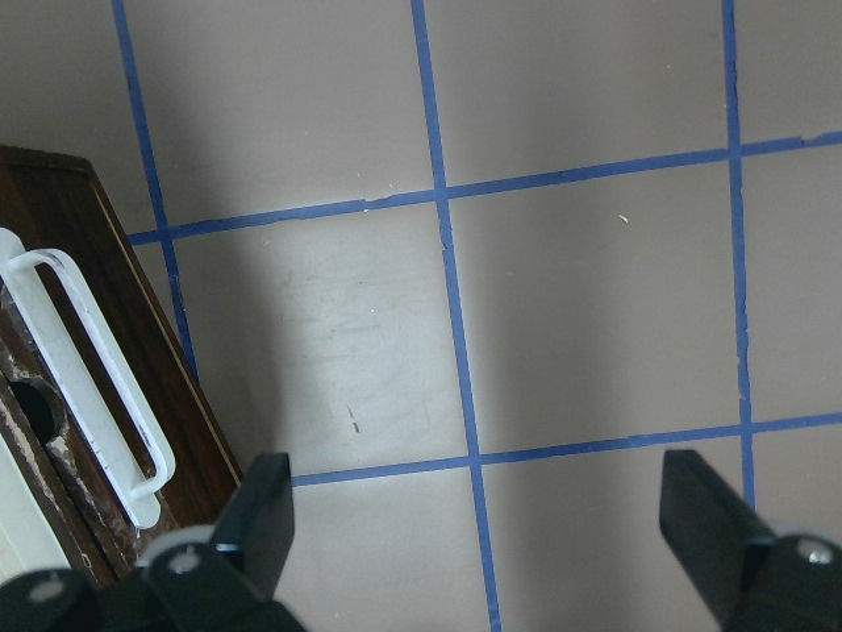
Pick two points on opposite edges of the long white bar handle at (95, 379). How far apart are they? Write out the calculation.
Real span ≈ 16.0 cm
Endpoints: (29, 252), (154, 491)
Span in the image = √((154 - 29)² + (491 - 252)²) = 270 px
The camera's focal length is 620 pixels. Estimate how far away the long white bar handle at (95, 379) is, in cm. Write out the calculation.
Depth = focal length × real span / span in the image = 620 × 16.0 / 270 = 36.7 cm
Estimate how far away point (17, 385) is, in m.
0.35
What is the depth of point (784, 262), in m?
0.51
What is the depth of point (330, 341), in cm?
53.4
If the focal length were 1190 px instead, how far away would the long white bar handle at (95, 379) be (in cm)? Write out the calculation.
Depth = focal length × real span / span in the image = 1190 × 16.0 / 270 = 70.5 cm
